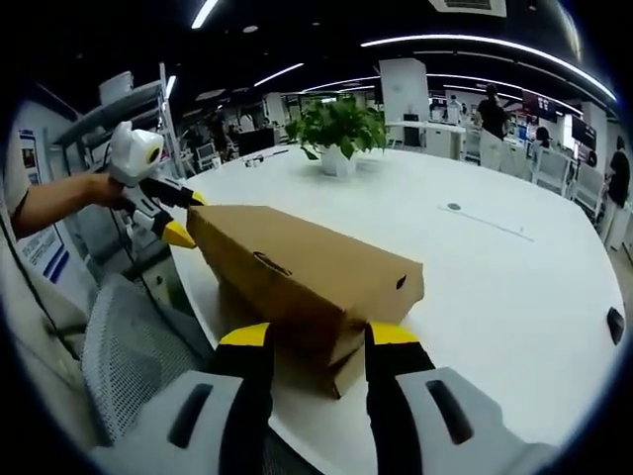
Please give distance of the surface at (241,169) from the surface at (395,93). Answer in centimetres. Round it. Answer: Around 526 centimetres
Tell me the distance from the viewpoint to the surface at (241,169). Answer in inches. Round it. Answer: Around 46 inches
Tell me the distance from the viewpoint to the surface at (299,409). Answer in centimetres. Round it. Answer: Around 17 centimetres
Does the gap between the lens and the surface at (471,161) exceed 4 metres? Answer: No
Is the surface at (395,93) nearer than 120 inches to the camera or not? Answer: No
